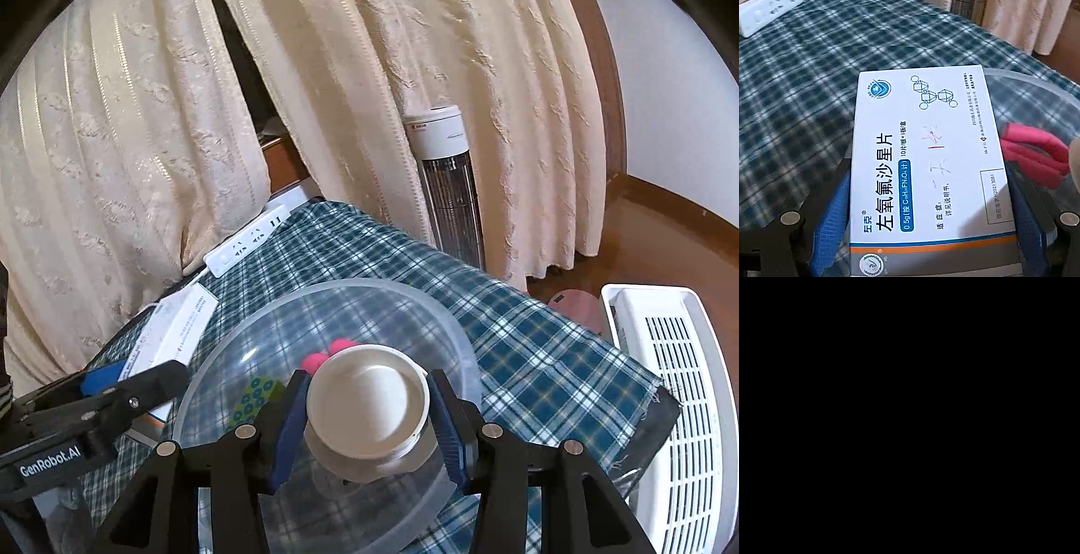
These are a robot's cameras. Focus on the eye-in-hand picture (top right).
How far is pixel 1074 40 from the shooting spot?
161.4cm

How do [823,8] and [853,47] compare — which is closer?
[853,47]

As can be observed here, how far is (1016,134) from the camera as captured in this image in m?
0.22

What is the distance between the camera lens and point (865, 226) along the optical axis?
0.10 m

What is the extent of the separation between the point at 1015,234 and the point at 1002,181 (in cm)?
2.2

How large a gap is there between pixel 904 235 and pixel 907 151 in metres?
0.04

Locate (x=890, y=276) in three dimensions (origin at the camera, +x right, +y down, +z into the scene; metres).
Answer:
(-0.007, 0.050, 0.090)

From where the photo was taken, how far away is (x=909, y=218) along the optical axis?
0.330 feet

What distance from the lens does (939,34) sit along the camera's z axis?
1.086 ft

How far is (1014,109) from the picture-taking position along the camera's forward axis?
25.9 centimetres

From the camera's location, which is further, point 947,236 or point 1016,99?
point 1016,99

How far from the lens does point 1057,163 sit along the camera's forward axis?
0.658 ft

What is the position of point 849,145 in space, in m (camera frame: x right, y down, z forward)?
(-0.051, 0.007, 0.232)

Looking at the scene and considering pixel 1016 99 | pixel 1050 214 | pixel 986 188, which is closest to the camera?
pixel 1050 214

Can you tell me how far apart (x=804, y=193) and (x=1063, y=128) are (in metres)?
0.25

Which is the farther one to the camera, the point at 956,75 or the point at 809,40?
the point at 809,40

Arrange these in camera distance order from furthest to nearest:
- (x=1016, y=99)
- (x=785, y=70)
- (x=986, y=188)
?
(x=785, y=70), (x=1016, y=99), (x=986, y=188)

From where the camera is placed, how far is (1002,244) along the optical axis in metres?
0.09

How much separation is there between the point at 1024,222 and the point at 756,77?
1.027ft

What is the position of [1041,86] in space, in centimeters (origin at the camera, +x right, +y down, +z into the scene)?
(12.5, -4.7, 23.8)

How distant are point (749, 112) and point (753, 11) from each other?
0.576 ft

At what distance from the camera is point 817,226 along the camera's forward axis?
79 mm
